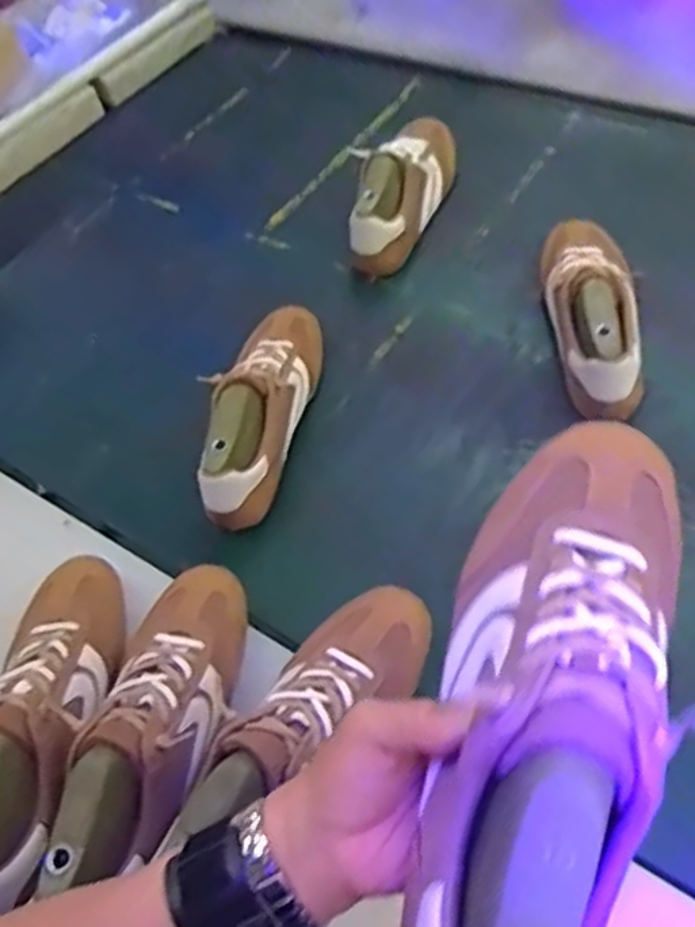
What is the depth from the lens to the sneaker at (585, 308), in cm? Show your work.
Opposite edges: (570, 219), (621, 420)
Actual size across the view ≈ 21.2 cm
Size in pixels = √((621 - 570)² + (420 - 219)²) = 207 px
Focal length ≈ 820 px
Distance from the camera = focal length × actual size / size in pixels = 820 × 21.2 / 207 = 84.0 cm
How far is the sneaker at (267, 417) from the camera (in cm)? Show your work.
Opposite edges: (296, 305), (213, 521)
Actual size across the view ≈ 23.6 cm
Size in pixels = √((296 - 213)² + (521 - 305)²) = 231 px
Distance from the camera = focal length × actual size / size in pixels = 820 × 23.6 / 231 = 83.8 cm
